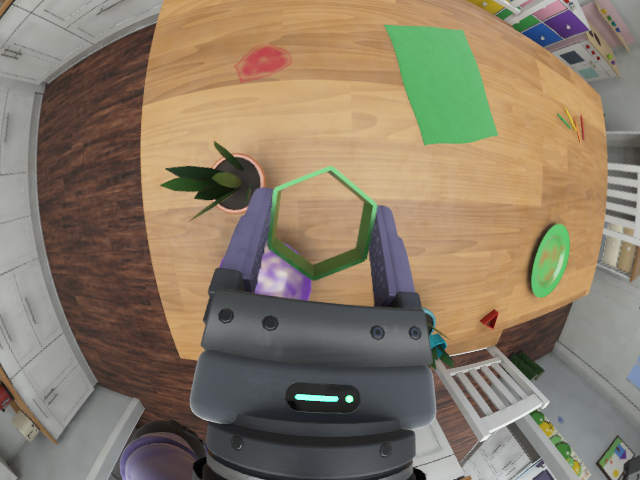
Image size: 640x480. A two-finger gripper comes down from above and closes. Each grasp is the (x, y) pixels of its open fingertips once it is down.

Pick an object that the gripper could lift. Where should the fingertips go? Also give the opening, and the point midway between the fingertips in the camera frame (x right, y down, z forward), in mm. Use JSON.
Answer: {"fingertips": [[478, 328], [499, 305]], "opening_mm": 80, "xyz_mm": [428, 195, 485]}

